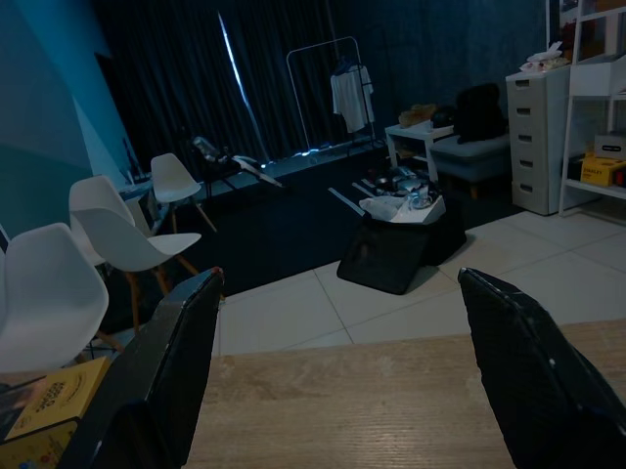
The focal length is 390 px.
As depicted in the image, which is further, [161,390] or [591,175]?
[591,175]

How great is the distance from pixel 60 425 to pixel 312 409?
217mm

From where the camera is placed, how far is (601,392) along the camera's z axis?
0.212 ft

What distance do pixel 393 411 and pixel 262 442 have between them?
114 mm

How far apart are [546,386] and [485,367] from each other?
0.080ft

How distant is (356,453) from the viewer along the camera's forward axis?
29.9cm

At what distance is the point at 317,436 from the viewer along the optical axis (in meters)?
0.323

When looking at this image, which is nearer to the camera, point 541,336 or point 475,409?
point 541,336

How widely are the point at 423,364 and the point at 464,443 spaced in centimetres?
8.8

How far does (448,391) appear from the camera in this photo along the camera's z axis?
13.13 inches

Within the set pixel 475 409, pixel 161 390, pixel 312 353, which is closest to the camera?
pixel 161 390

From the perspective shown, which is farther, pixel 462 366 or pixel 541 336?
pixel 462 366

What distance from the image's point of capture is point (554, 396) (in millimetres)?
68

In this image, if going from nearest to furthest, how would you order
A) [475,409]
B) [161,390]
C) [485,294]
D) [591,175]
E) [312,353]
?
1. [161,390]
2. [485,294]
3. [475,409]
4. [312,353]
5. [591,175]

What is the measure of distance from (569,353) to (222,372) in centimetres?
40.8

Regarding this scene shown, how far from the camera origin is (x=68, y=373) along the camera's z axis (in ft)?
1.300

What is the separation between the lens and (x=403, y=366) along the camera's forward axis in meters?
0.372

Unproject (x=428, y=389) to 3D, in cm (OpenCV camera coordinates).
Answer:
(10.2, 13.7, 34.1)

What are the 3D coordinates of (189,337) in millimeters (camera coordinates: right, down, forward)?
(-25, 21, 79)

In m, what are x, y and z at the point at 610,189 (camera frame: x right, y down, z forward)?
(1.130, -0.171, 1.469)

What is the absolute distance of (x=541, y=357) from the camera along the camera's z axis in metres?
0.072

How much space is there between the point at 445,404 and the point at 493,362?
0.874 feet

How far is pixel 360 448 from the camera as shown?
11.88 inches
